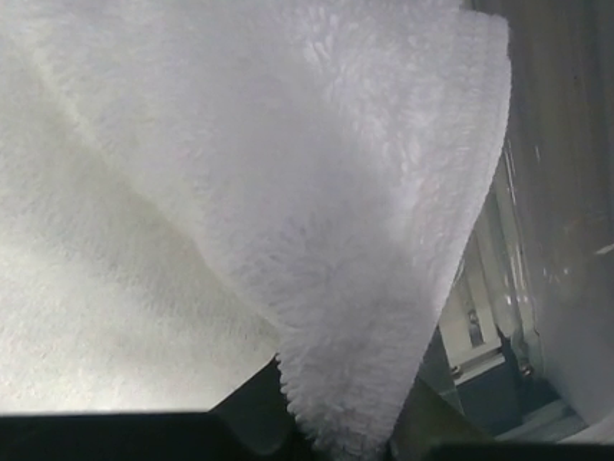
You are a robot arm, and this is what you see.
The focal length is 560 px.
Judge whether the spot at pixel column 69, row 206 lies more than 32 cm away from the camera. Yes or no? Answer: no
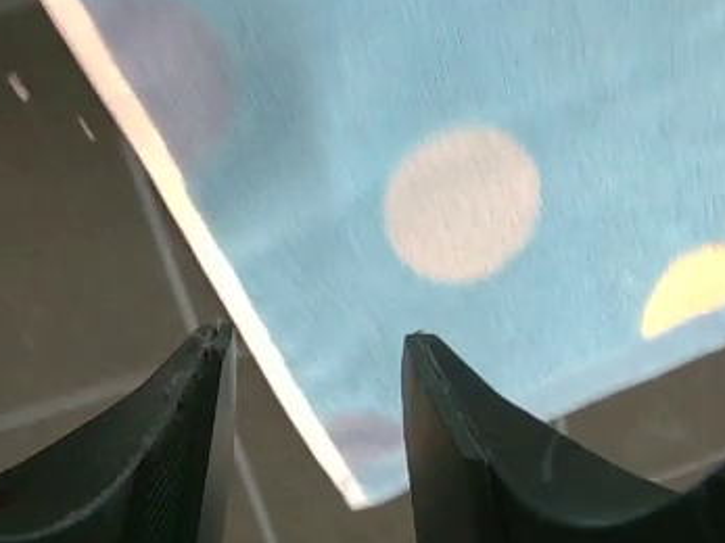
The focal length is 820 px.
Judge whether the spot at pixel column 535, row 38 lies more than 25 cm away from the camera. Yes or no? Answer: no
